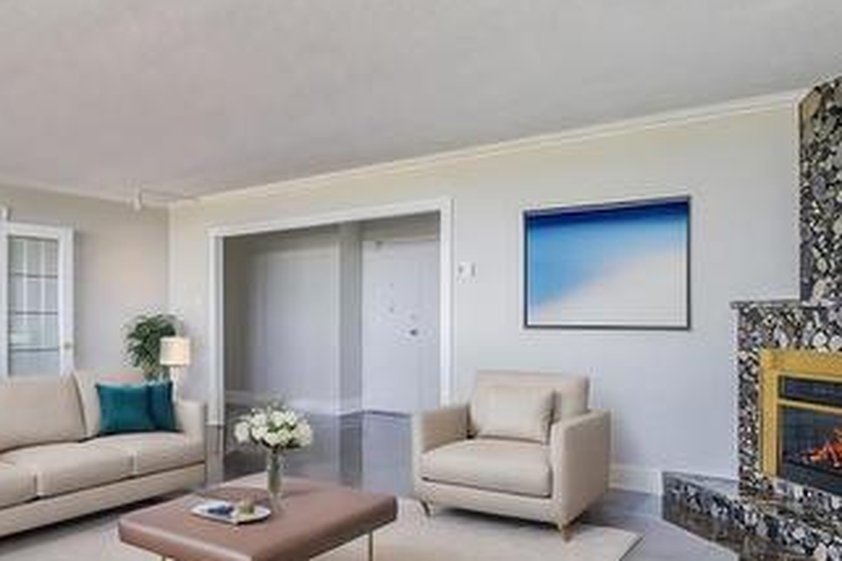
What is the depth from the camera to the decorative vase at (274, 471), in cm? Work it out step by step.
Edges: (273, 450), (273, 499)
Physical size across the line of sight: about 22.0 cm
Size in pixels = 499 - 450 = 49 px
Focal length: about 660 px
Distance = focal length * physical size / size in pixels = 660 * 22.0 / 49 = 296.3 cm
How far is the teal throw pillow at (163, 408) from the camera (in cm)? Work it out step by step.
Edges: (159, 381), (163, 431)
Physical size across the line of sight: about 35.3 cm
Size in pixels = sqrt((163 - 159)^2 + (431 - 381)^2) = 50 px
Distance = focal length * physical size / size in pixels = 660 * 35.3 / 50 = 466.0 cm
